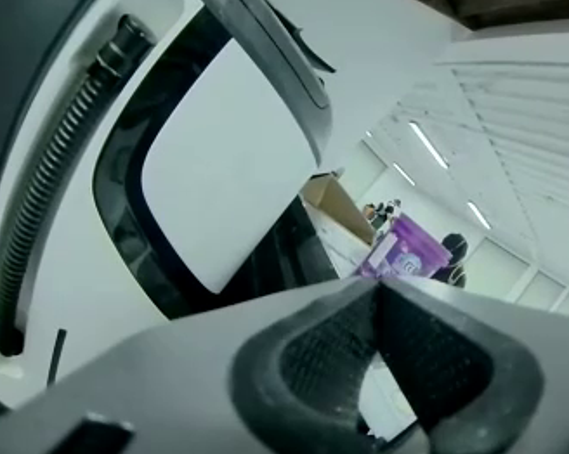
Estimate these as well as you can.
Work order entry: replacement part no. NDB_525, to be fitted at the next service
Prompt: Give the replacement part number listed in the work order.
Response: NDB_525

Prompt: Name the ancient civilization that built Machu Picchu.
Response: The Inca

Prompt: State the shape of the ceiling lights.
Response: Long, thin strips

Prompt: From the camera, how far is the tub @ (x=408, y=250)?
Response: 20.7 inches.

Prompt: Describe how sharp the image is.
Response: Slightly blurry and soft

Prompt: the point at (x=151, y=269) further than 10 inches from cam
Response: Yes.

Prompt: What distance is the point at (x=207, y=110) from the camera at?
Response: 9.8 inches.

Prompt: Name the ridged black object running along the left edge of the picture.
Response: A corrugated hose or tube

